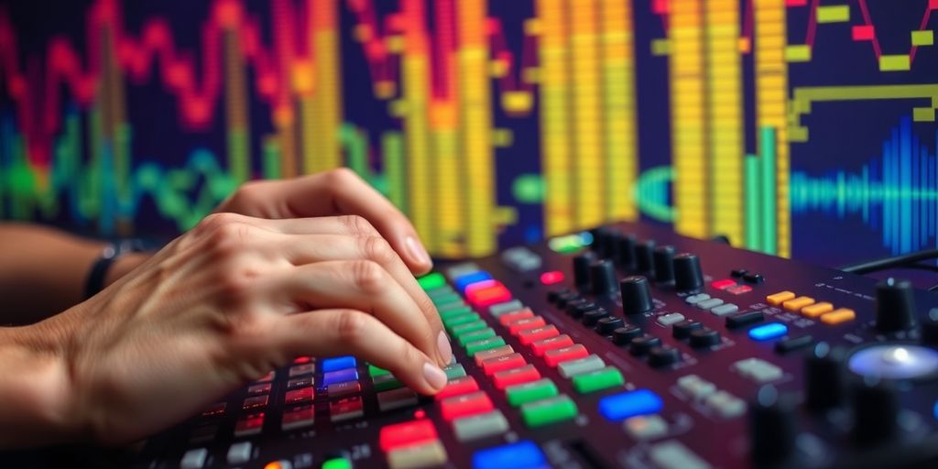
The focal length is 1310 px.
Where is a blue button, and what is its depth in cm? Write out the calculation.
Location: (630, 404)
Edge pixels: (599, 409), (663, 402)
Size in the image = sqrt((663 - 599)**2 + (409 - 402)**2) = 64 px
Physical size ~ 2.3 cm
Distance = focal length * physical size / size in the image = 1310 * 2.3 / 64 = 47.1 cm
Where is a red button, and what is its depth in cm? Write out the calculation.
Location: (406, 434)
Edge pixels: (378, 440), (435, 428)
Size in the image = sqrt((435 - 378)**2 + (440 - 428)**2) = 58 px
Physical size ~ 2.1 cm
Distance = focal length * physical size / size in the image = 1310 * 2.1 / 58 = 47.4 cm
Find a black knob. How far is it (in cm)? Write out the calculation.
Location: (824, 378)
Edge pixels: (823, 412), (826, 343)
Size in the image = sqrt((826 - 823)**2 + (412 - 343)**2) = 69 px
Physical size ~ 2.3 cm
Distance = focal length * physical size / size in the image = 1310 * 2.3 / 69 = 43.7 cm
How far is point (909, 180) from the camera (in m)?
0.67
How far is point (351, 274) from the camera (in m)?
0.54
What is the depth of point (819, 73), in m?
0.70
